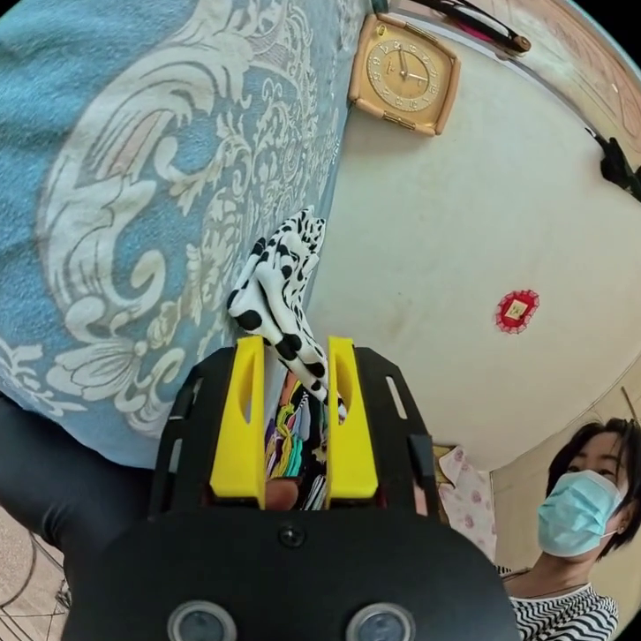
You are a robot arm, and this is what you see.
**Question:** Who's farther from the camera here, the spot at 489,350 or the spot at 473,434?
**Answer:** Of the two, the spot at 489,350 and the spot at 473,434, the farther is the spot at 473,434.

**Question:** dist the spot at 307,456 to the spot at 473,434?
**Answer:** Straight-line distance, the spot at 307,456 to the spot at 473,434: 226 centimetres.

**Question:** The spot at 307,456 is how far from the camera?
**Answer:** From where the picture was taken, the spot at 307,456 is about 164 centimetres away.

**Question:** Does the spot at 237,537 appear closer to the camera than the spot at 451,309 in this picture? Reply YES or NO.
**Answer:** YES.

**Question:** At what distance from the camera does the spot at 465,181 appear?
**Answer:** Seen from the camera, the spot at 465,181 lies at a depth of 108 centimetres.

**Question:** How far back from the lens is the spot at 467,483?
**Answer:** Looking through the camera, the spot at 467,483 is about 243 centimetres away.

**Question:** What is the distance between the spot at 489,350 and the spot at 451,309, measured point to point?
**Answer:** The straight-line distance between the spot at 489,350 and the spot at 451,309 is 59 centimetres.

